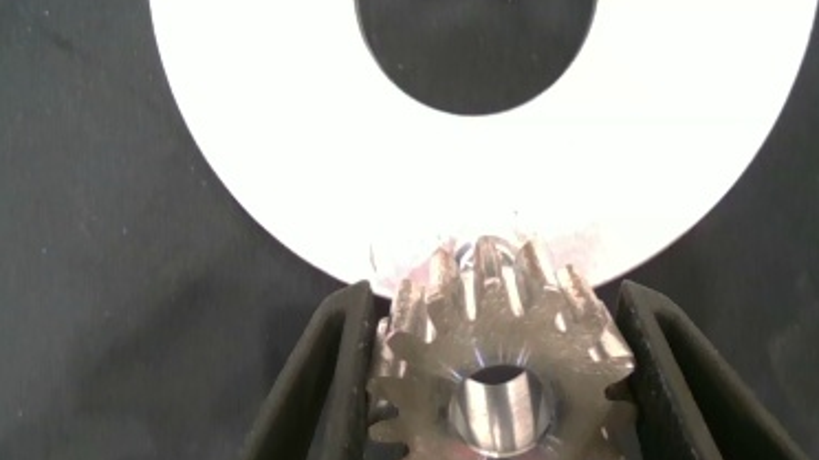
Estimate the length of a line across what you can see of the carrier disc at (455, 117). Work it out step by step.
Physical size ~ 12.6 cm
Edge pixels: (183, 117), (776, 117)
Apparent size = 776 - 183 = 593 px
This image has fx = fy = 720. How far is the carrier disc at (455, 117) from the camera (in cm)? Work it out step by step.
Distance = focal length * physical size / apparent size = 720 * 12.6 / 593 = 15.3 cm
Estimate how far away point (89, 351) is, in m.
0.185
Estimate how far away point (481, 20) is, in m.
0.152
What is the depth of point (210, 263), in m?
0.174
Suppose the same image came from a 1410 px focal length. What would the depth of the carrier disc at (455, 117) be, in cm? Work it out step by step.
Distance = focal length * physical size / apparent size = 1410 * 12.6 / 593 = 30.0 cm
